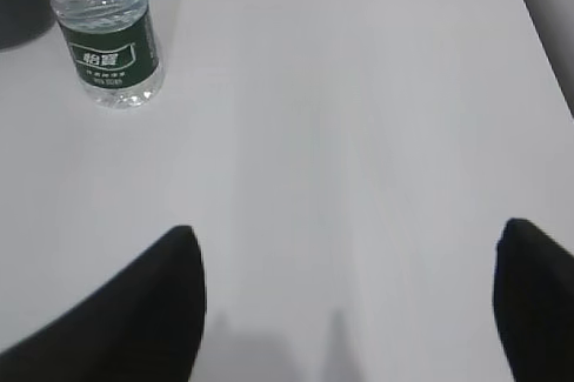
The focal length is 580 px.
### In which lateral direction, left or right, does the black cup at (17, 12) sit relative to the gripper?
left

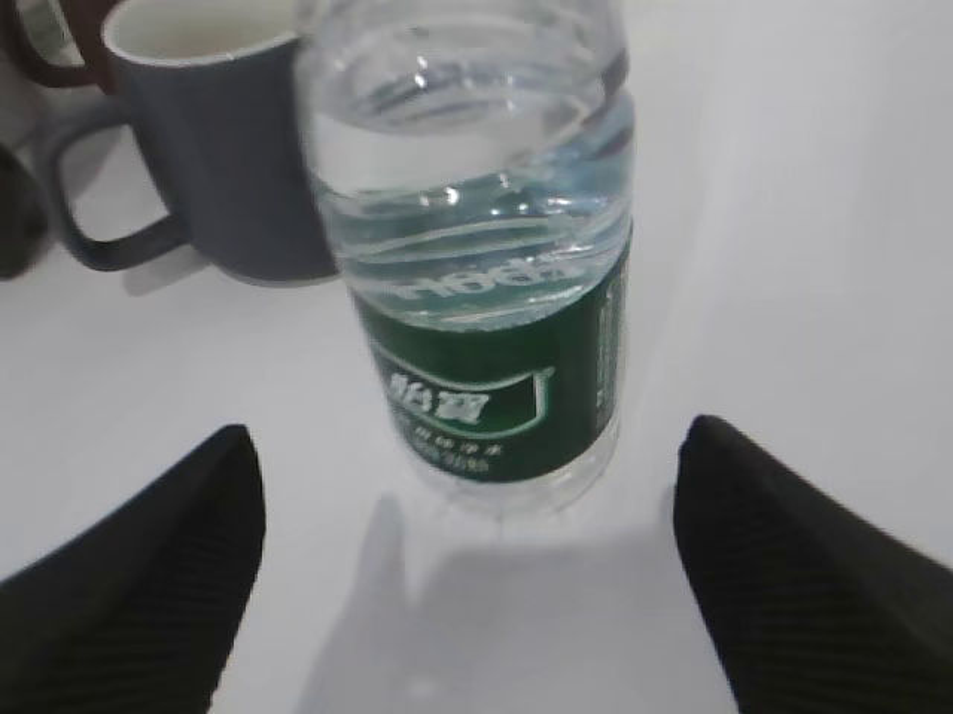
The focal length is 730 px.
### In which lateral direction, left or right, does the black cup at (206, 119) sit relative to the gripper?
left

